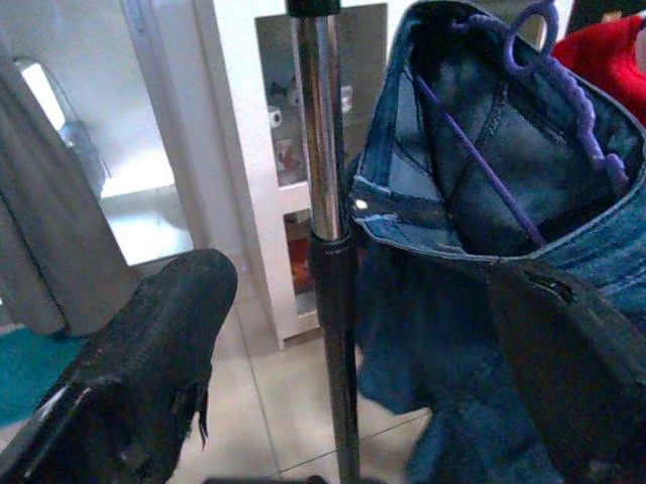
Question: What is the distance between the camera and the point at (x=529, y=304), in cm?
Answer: approximately 8 centimetres

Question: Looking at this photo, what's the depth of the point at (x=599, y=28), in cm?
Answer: approximately 34 centimetres

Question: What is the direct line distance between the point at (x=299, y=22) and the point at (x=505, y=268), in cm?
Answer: approximately 14 centimetres

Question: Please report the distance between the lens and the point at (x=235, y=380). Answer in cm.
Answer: approximately 101 centimetres

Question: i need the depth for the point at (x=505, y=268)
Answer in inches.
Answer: approximately 4 inches

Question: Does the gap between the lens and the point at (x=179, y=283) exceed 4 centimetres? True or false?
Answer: true

